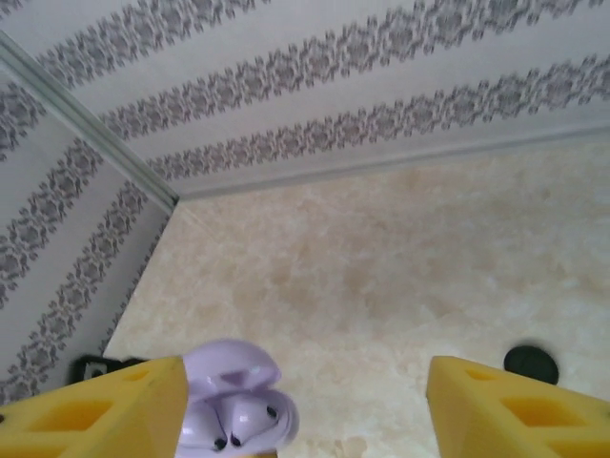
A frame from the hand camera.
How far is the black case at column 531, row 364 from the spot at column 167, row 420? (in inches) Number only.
15.9
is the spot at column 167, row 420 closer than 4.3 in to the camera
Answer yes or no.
Yes
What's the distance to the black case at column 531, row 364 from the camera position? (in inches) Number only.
14.8
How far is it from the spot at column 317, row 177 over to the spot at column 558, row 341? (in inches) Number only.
18.3
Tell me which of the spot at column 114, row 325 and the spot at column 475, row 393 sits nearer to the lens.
spot at column 475, row 393
